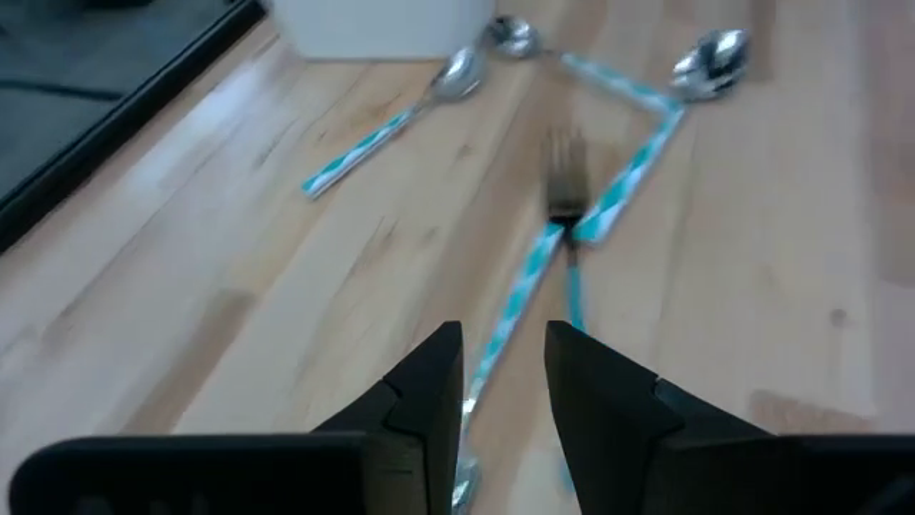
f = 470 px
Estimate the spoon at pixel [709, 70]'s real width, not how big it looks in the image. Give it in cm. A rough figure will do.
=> The breadth of the spoon at pixel [709, 70] is about 4 centimeters.
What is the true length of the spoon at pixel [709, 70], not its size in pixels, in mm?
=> The longest visible dimension of the spoon at pixel [709, 70] is 62 millimeters.
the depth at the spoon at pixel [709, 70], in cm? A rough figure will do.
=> The camera is separated from the spoon at pixel [709, 70] by 31 centimeters.
